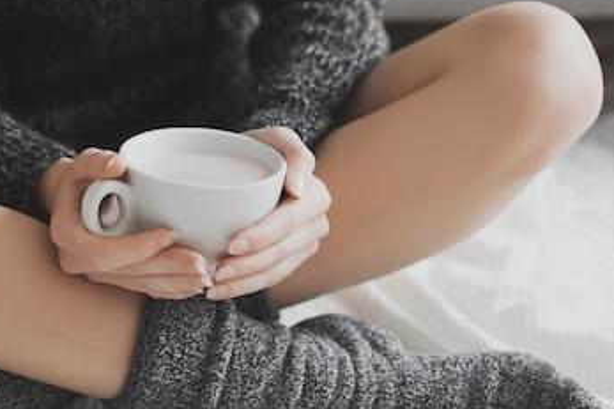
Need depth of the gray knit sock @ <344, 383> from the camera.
1.36 m.

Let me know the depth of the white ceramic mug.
1.23 m.

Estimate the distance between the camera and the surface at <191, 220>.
1.24 m.

